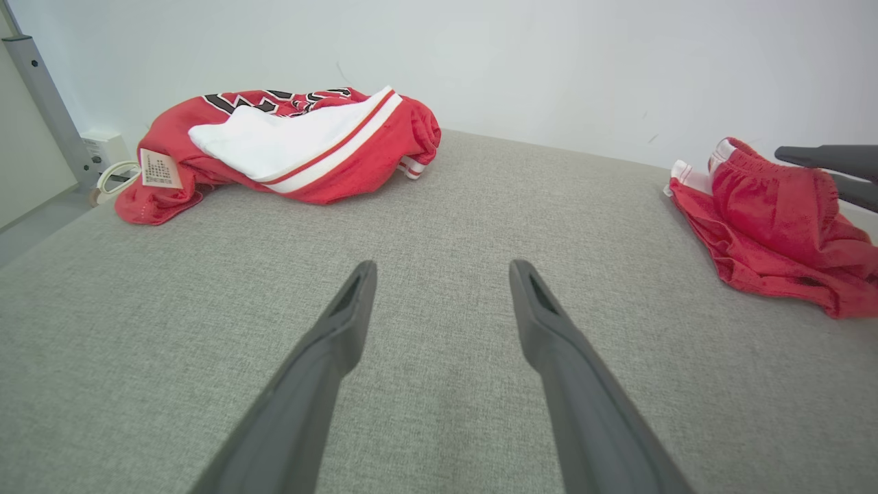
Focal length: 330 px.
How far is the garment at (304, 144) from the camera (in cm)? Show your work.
True span ~ 21.4 cm
Endpoints: (174, 160), (439, 128)
Apparent span = sqrt((439 - 174)**2 + (160 - 128)**2) = 267 px
Depth = focal length * true span / apparent span = 330 * 21.4 / 267 = 26.4 cm
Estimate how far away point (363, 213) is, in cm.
24.8
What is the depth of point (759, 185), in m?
0.230
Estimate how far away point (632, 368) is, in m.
0.176
